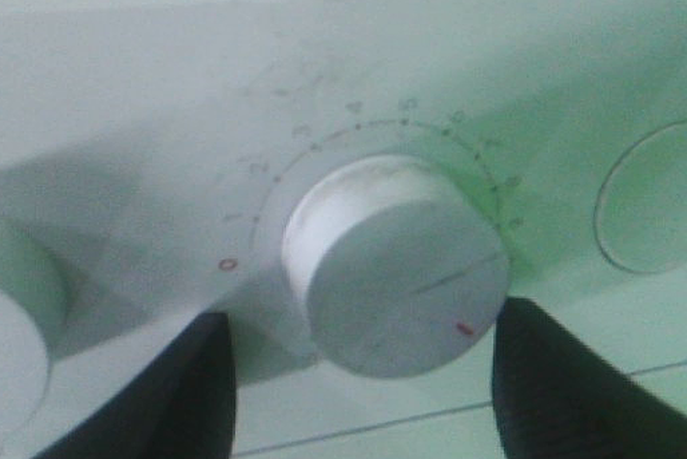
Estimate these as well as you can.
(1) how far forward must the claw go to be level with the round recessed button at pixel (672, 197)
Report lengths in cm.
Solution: 2.3 cm.
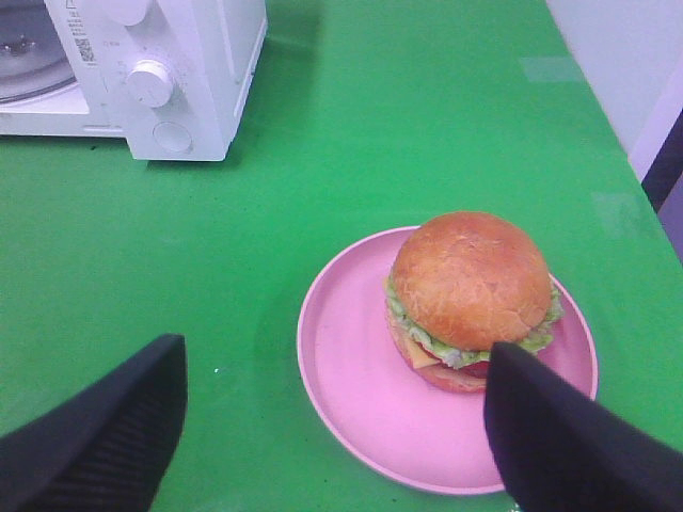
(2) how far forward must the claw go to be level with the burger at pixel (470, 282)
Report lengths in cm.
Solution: 17.0 cm.
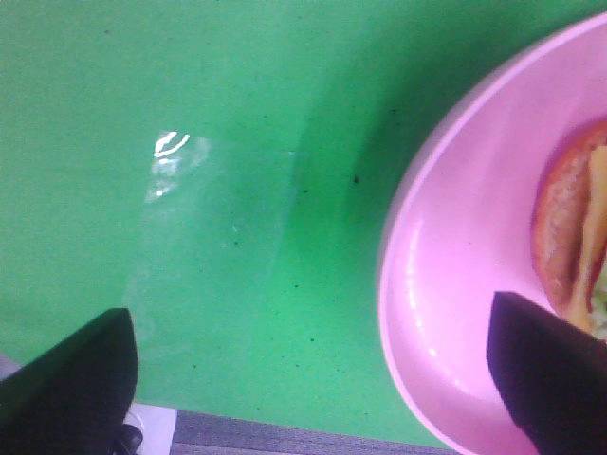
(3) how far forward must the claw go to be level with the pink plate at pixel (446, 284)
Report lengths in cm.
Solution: 8.5 cm.
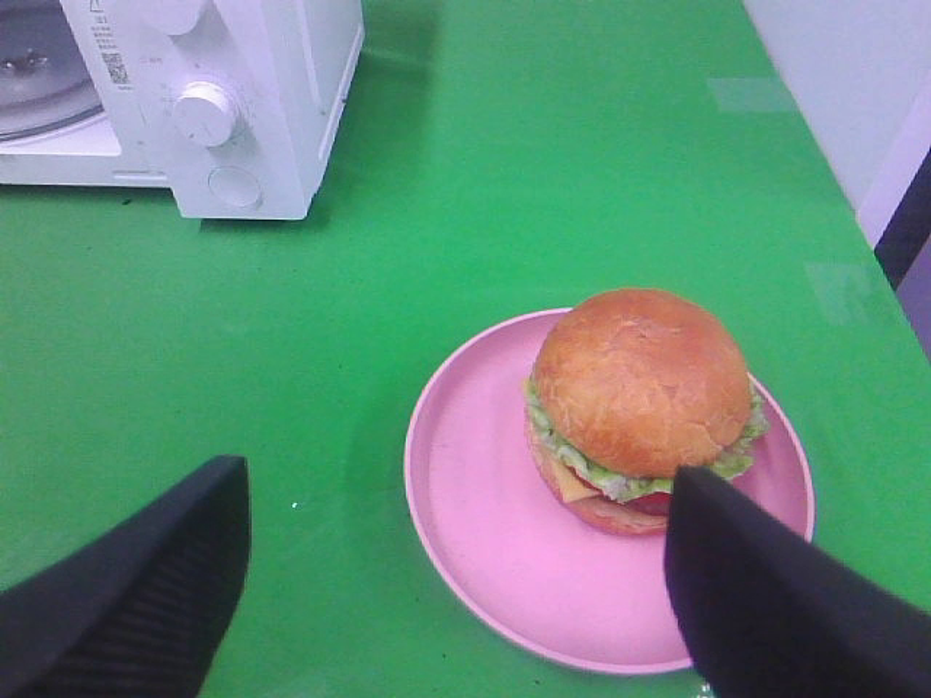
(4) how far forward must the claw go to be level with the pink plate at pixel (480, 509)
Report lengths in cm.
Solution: 20.2 cm.
